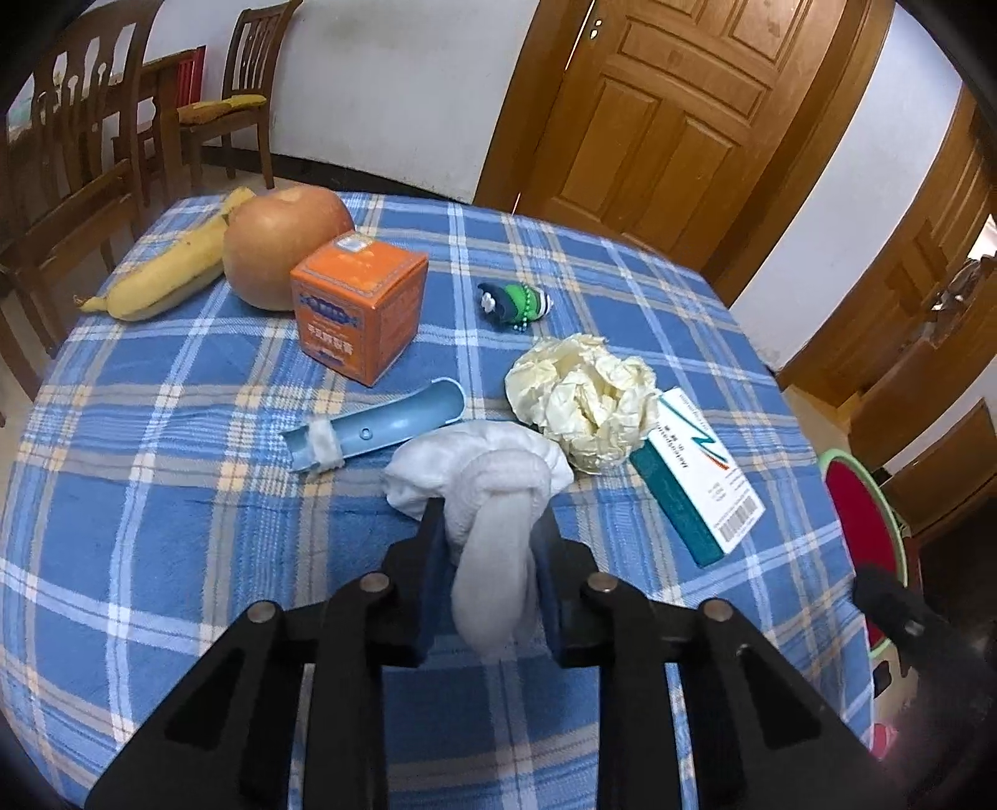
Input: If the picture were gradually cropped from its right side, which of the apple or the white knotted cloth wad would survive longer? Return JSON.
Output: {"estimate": "the apple"}
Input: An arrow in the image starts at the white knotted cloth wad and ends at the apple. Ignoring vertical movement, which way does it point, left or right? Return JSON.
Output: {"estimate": "left"}
